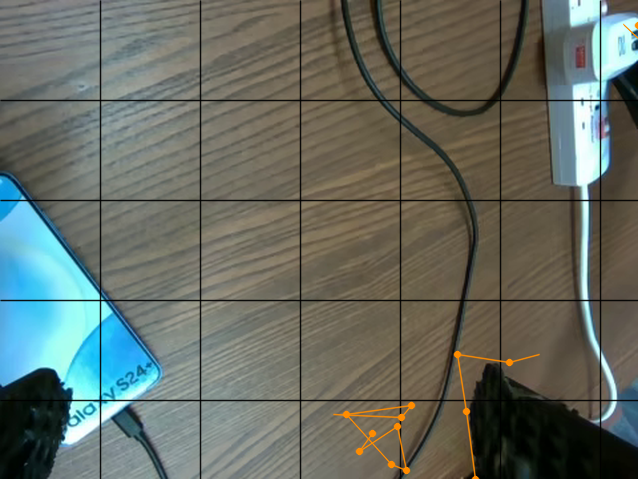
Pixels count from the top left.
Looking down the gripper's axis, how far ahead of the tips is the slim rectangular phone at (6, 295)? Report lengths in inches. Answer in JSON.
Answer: {"answer_in": 5.0}
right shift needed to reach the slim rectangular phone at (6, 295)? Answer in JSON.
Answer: {"answer": false}
